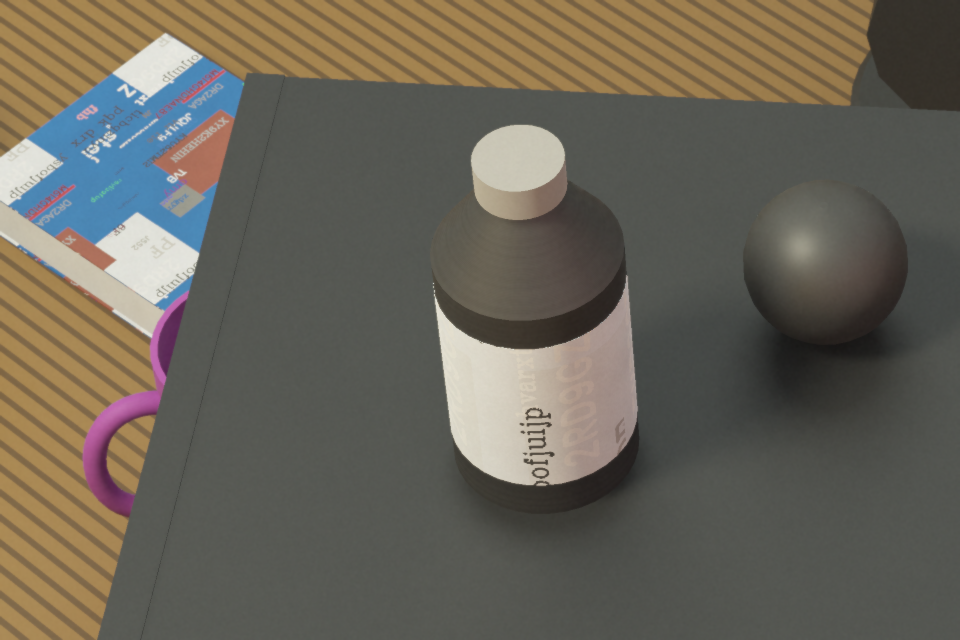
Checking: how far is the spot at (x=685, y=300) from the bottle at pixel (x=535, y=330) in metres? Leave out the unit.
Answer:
0.14
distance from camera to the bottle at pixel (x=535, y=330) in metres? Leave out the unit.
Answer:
1.45
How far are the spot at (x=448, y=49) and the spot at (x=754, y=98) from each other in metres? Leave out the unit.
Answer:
0.15
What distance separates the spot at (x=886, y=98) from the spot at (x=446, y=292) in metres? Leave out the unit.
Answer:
0.59
